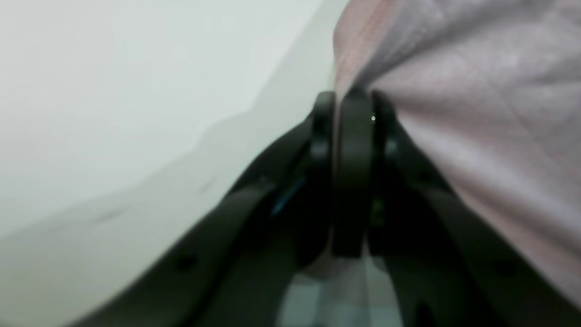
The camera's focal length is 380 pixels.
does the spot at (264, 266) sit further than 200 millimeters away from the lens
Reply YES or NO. NO
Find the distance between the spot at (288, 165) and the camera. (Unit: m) About 0.091 meters.
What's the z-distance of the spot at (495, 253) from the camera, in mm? 61 millimeters, roughly.
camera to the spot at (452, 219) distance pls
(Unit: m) 0.069 meters, roughly.
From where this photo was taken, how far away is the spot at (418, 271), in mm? About 81 millimeters from the camera.
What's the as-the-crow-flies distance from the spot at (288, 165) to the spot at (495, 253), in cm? Somewhere around 4.8 centimeters.
